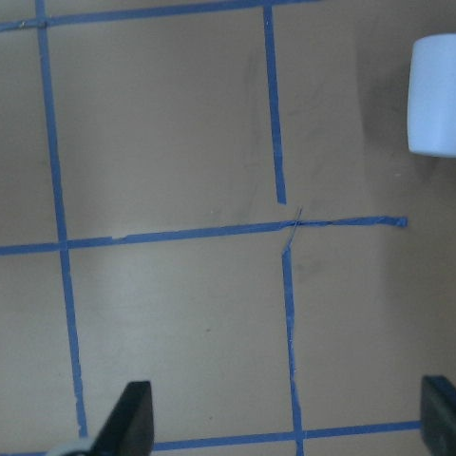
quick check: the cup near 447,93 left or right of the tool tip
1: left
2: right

2: right

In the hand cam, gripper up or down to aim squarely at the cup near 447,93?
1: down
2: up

2: up

